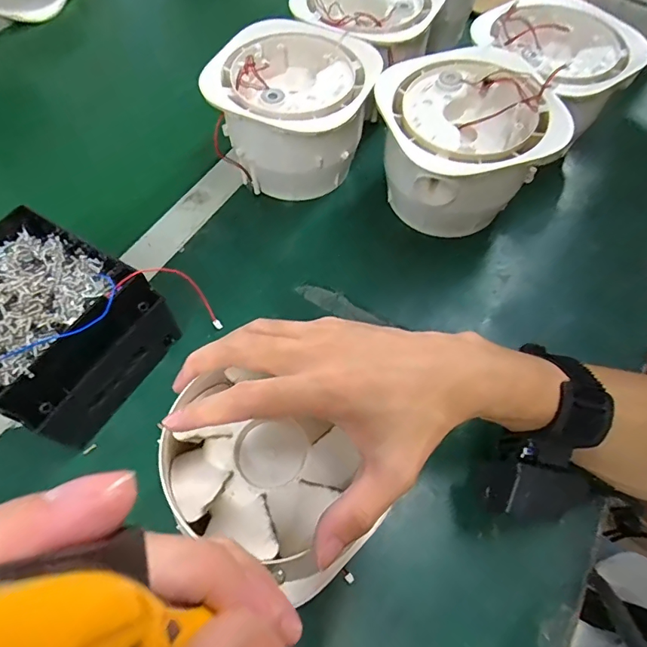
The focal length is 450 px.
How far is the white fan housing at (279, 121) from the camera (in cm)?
42.9
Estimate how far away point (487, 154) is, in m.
0.356
